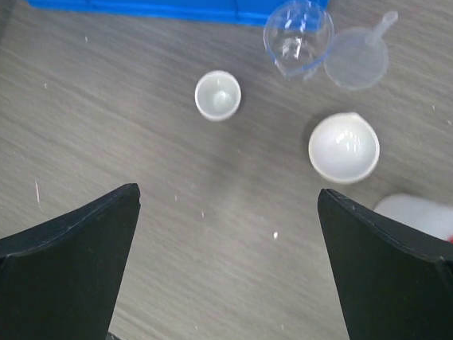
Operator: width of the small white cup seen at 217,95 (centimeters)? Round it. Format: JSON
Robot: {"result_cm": 5}
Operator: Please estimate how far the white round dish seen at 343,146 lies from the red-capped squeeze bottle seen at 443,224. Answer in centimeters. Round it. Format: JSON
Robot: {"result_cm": 12}
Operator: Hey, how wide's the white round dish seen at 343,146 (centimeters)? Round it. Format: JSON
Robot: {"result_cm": 7}
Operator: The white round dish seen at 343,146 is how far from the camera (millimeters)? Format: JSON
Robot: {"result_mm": 307}
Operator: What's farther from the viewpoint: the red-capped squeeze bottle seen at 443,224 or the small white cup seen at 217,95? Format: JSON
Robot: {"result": "small white cup"}
